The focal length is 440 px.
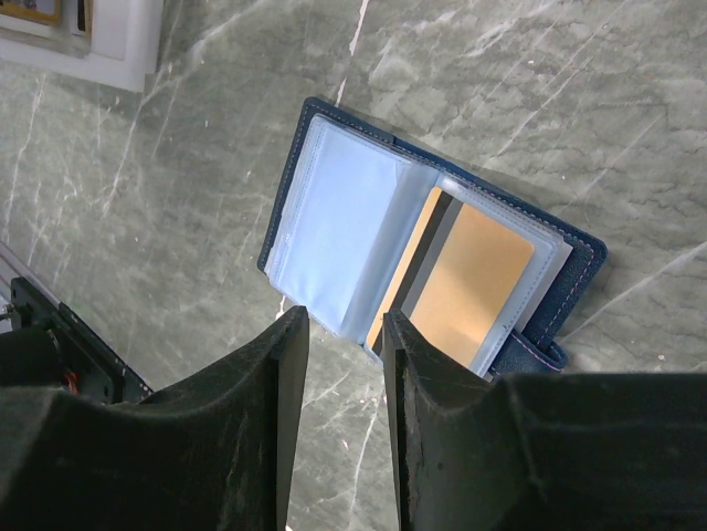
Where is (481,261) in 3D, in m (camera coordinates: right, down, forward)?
(0.046, 0.000, 0.169)

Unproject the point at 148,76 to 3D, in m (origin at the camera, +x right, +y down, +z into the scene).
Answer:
(-0.145, -0.126, 0.293)

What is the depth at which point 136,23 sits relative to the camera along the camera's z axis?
260 mm

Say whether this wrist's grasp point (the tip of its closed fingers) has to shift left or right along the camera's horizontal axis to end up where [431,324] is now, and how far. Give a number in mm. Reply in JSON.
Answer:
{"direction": "right", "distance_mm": 33}

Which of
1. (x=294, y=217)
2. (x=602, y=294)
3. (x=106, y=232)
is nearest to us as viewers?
(x=602, y=294)

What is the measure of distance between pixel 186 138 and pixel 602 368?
0.27 m

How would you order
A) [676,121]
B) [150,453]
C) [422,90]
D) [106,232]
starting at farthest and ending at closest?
[106,232] → [422,90] → [676,121] → [150,453]

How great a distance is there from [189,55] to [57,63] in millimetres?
81

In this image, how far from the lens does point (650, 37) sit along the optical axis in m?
0.15

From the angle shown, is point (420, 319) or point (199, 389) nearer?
point (199, 389)

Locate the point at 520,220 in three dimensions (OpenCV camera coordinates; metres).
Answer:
(0.059, -0.016, 0.162)

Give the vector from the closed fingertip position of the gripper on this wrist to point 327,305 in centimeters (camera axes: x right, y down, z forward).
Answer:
(-1.5, 0.6, 7.5)

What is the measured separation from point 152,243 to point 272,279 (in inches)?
5.14

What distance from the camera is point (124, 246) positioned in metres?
0.34

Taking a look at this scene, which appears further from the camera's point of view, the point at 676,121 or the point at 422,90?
the point at 422,90

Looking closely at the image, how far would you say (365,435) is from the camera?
0.795ft

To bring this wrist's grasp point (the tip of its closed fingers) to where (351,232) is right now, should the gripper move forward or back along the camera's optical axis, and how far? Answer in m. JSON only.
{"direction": "forward", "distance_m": 0.060}

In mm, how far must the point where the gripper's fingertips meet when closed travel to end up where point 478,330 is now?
54

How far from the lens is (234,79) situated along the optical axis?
0.25 meters

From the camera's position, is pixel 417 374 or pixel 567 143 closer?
pixel 417 374

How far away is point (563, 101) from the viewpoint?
0.533 ft

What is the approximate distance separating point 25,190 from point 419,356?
0.49 m

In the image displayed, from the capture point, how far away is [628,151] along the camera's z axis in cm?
15.4

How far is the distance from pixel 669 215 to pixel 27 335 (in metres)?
0.49

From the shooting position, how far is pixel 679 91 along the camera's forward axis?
0.472ft

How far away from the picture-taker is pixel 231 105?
255 mm
